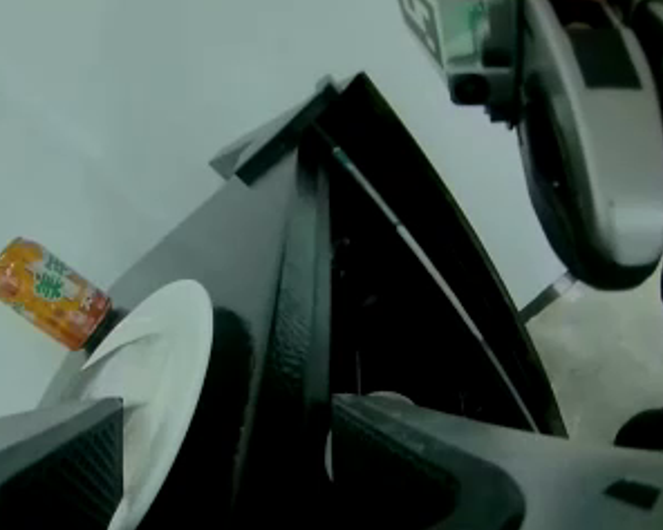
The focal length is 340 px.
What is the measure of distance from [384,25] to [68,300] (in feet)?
2.129

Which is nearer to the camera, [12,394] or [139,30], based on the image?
[12,394]

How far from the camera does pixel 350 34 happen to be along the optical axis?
0.536 metres

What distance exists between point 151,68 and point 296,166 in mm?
472

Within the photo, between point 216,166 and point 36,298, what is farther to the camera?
point 216,166

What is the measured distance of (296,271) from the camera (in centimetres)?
14.3

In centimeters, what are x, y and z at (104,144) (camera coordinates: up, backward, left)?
(22.2, -49.3, 40.0)

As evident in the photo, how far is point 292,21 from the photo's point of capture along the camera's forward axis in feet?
1.633

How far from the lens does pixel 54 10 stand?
0.352m

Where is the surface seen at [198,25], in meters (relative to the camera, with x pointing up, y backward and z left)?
(0.403, -0.454, 0.200)

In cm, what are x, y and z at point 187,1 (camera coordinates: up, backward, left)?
(44.1, -42.8, 21.1)

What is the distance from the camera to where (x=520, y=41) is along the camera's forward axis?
129mm

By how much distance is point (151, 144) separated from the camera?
523 millimetres

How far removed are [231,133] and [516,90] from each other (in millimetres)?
508

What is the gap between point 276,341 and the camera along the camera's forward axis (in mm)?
116

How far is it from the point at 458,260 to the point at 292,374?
308 millimetres

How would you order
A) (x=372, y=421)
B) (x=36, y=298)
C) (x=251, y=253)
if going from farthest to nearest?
(x=36, y=298) > (x=251, y=253) > (x=372, y=421)

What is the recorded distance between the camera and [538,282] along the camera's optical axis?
100.8cm

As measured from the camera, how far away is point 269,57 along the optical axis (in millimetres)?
517

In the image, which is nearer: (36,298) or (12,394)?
(36,298)

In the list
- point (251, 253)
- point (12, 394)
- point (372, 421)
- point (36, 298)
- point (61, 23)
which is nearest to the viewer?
point (372, 421)

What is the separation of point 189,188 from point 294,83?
0.904 ft

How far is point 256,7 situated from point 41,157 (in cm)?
48.5
